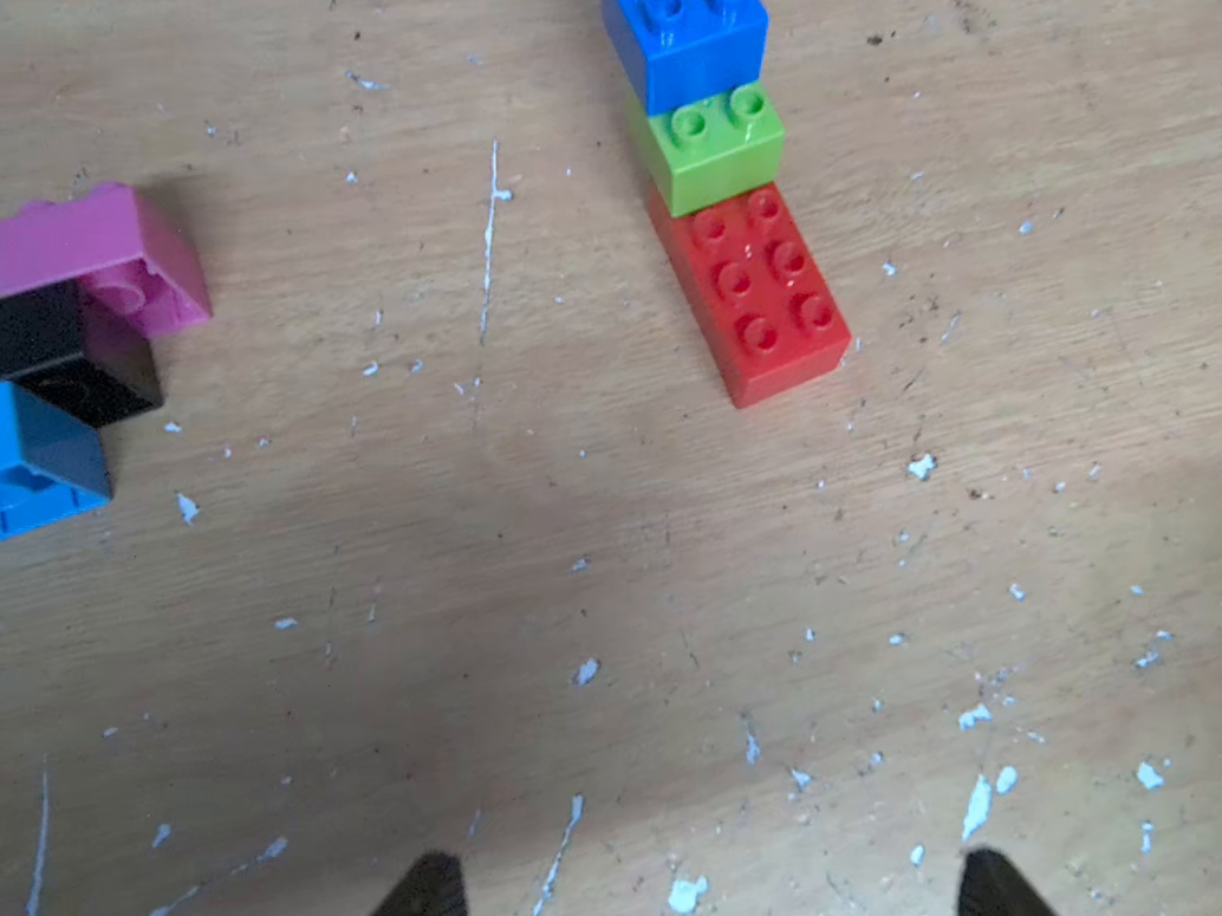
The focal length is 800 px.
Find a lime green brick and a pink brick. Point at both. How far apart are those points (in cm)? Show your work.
Lime green brick: at (709, 148), depth ~ 19.6 cm
Pink brick: at (103, 241), depth ~ 18.2 cm
Difference across the image ~ 14.2 cm
Depth difference = 19.6 - 18.2 = 1.4 cm
Straight-line distance = sqrt(difference across the image**2 + depth difference**2) = sqrt(14.2**2 + 1.4**2) = 14.3 cm
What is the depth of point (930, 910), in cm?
18.7
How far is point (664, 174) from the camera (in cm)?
19.8
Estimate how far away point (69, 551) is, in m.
0.192
